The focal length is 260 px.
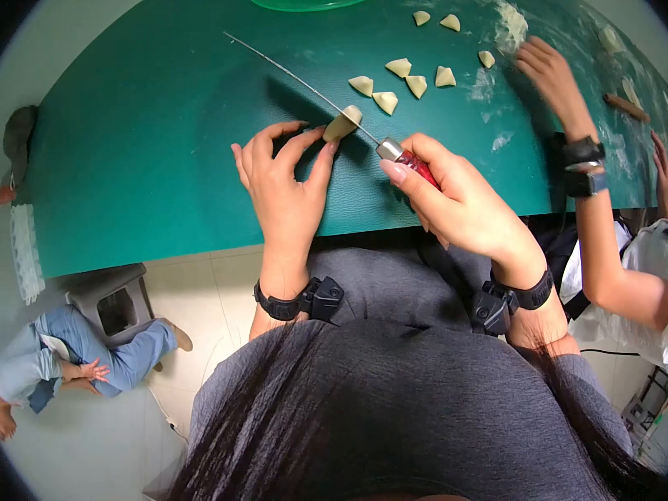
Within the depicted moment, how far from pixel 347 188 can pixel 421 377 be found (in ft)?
0.689

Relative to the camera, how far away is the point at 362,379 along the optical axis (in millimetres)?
187

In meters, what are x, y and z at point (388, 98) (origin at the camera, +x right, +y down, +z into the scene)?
(0.059, -0.168, 0.245)

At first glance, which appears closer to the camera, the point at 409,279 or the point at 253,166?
the point at 253,166

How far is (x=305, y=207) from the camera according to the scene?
24.7 centimetres

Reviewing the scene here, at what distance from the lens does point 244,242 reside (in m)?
0.297

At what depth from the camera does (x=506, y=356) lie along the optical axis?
17.8 centimetres

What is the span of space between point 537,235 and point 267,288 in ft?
1.764

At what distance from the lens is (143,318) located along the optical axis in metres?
1.019

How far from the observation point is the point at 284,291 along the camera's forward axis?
0.282m

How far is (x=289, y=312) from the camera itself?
0.298 m

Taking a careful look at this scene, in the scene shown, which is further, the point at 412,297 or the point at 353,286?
the point at 353,286

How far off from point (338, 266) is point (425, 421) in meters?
0.265

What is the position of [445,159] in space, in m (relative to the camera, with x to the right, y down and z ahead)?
(0.085, -0.070, 0.176)

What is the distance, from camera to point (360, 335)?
0.758ft

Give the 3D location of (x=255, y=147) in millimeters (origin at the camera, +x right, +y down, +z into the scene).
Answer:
(-80, -103, 235)

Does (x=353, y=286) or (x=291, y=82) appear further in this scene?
(x=353, y=286)

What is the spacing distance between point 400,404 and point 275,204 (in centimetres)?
20.5

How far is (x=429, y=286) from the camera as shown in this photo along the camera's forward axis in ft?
1.067

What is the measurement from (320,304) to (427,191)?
7.06 inches

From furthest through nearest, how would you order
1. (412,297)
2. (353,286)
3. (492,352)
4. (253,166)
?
1. (353,286)
2. (412,297)
3. (253,166)
4. (492,352)

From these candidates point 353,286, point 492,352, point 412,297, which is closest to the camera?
point 492,352

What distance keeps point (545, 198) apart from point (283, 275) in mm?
367
